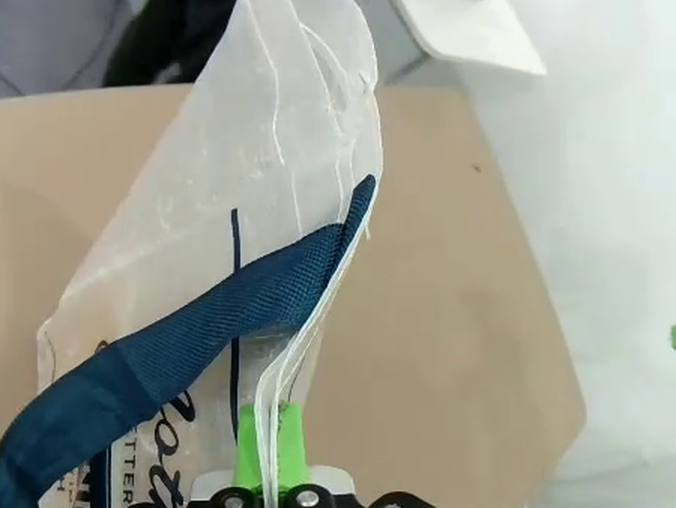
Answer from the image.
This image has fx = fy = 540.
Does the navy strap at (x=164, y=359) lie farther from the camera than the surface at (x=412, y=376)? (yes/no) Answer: No
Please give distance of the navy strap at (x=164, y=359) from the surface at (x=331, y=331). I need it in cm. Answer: About 38.8 cm
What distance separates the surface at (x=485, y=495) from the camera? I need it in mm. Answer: About 588 mm
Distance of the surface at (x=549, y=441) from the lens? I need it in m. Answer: About 0.717 m
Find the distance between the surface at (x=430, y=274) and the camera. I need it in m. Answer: About 0.646 m
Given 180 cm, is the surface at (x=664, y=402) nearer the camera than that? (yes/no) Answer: Yes
